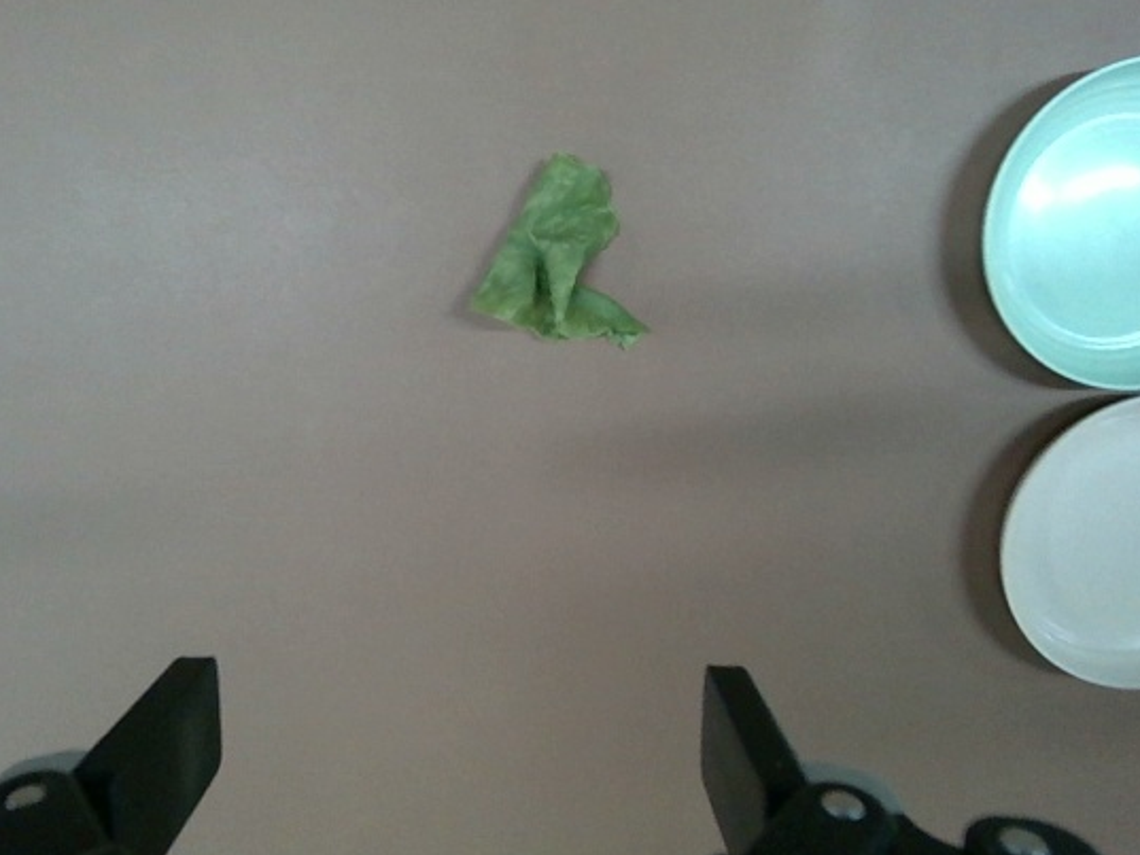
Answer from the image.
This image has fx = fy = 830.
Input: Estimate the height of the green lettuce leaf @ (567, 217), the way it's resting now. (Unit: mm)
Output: It stands 30 mm high.
